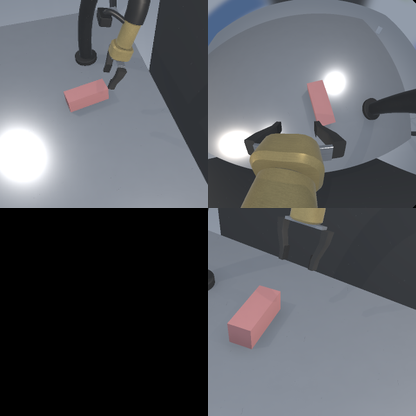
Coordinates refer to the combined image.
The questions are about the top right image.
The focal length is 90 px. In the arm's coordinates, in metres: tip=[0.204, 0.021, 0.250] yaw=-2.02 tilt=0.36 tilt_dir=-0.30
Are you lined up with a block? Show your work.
Block: at (320, 103)
Going straight down, the gripper lands at: (304, 125)
Offset right in the image ≈ 0.058 m
Offset up in the image ≈ 0.066 m
Image right, in the arm's axes = (cos(yaw), sin(yaw)) = (cos(-2.02), sin(-2.02)) = (-0.434, -0.901)
Image up, in the arm's axes = (-sin(yaw), cos(yaw)) = (0.901, -0.434)
Move = offset right × image right + offset up × image up = 0.058 × (-0.434, -0.901) + 0.066 × (0.901, -0.434) = (0.034, -0.081) m
Goal = tip + move = (0.204, 0.021) + (0.034, -0.081) = (0.238, -0.060) m
Distance to move = √(0.034² + (-0.081)²) = 0.088 m
Lined up (within 0.02 m)? 0.088 ≥ 0.02, so no
